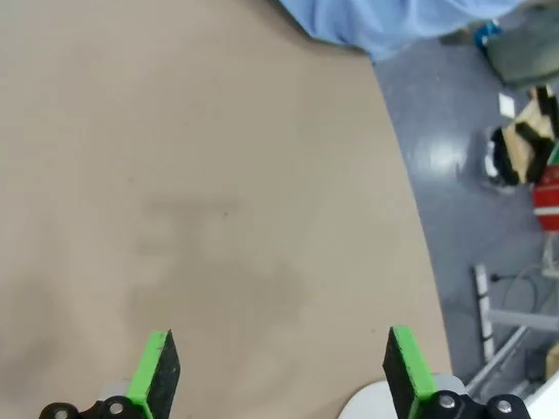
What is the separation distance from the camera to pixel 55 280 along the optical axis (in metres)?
0.281

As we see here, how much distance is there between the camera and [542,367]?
5.676 ft

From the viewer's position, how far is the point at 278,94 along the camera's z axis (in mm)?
355

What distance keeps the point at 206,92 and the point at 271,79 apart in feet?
0.215

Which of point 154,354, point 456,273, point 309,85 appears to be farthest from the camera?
point 456,273

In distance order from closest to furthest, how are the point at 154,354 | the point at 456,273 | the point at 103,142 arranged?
the point at 154,354 → the point at 103,142 → the point at 456,273

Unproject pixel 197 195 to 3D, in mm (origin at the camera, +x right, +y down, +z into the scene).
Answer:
(-73, -13, 325)

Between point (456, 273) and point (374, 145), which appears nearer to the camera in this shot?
point (374, 145)

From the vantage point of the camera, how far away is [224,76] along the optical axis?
0.339 meters

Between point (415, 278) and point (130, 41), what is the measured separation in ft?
1.266

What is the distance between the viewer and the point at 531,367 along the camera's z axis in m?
1.705

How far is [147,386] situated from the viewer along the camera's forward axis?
0.316ft

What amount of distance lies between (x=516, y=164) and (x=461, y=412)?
1.876 meters

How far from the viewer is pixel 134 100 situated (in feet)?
1.025

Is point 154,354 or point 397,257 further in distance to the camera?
point 397,257

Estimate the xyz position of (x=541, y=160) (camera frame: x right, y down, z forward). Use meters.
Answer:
(1.440, -0.298, 1.697)

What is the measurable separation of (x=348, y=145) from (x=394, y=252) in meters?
0.123

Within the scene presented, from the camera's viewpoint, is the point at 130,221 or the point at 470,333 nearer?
the point at 130,221

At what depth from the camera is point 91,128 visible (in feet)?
0.982

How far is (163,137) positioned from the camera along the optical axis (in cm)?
31.9

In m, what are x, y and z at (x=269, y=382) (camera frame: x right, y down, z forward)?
(-0.010, 0.166, 0.333)

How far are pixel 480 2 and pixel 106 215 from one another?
0.417m

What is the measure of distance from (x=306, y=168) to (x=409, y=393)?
27.9 centimetres
